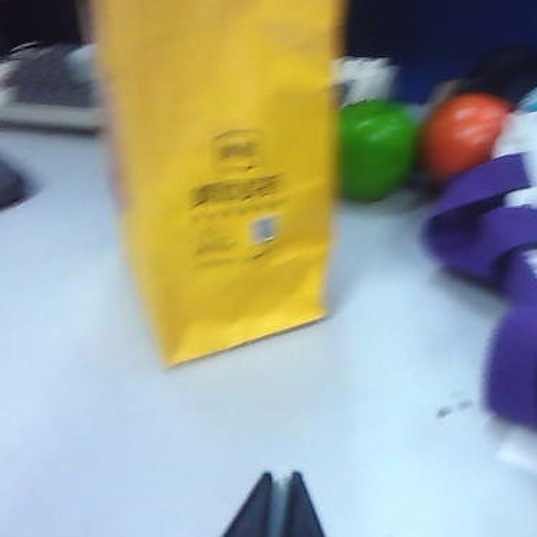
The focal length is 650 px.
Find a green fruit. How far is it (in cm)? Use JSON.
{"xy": [379, 131], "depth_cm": 49.7}
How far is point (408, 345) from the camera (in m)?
0.377
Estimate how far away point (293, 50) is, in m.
0.304
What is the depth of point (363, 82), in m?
0.638
